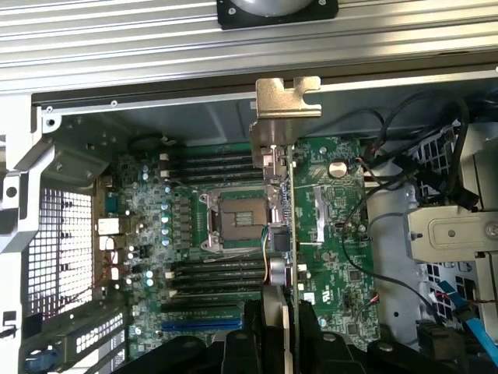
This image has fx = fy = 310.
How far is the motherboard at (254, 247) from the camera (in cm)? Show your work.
Real span ~ 24.8 cm
Opposite edges: (125, 255), (340, 242)
Apparent span = sqrt((340 - 125)**2 + (255 - 242)**2) = 215 px
Depth = focal length * real span / apparent span = 310 * 24.8 / 215 = 35.8 cm
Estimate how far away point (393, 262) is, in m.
0.356
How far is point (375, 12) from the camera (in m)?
0.399
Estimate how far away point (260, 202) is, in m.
0.358
